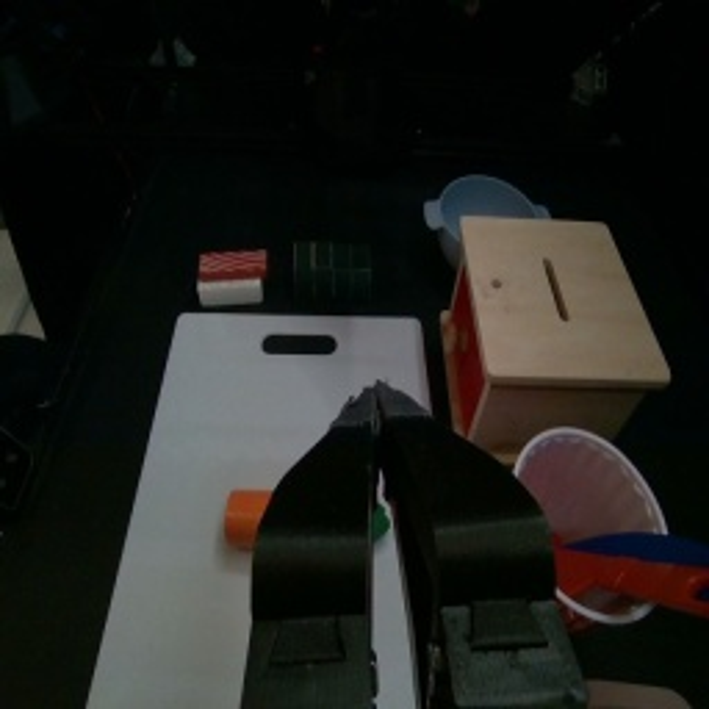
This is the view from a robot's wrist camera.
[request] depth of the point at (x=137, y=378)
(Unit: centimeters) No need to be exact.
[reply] Estimated at 45cm.
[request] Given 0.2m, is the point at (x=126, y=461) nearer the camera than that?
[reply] No.
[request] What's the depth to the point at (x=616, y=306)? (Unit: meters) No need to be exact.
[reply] I'd estimate 0.38m.
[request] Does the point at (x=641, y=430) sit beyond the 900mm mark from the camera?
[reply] No.
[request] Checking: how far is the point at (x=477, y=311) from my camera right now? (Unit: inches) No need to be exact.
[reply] The camera is 15in from the point at (x=477, y=311).
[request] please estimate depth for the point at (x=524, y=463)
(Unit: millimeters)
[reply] The depth is 314mm.
